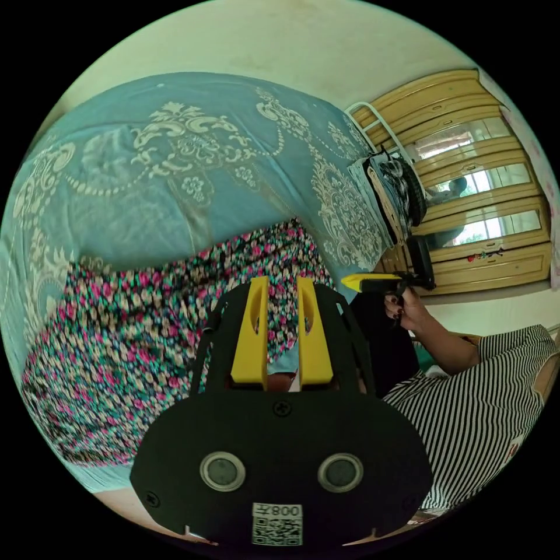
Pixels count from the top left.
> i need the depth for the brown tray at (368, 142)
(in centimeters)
Not in this picture.
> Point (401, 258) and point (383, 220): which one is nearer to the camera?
Point (383, 220).
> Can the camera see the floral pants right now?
Yes.
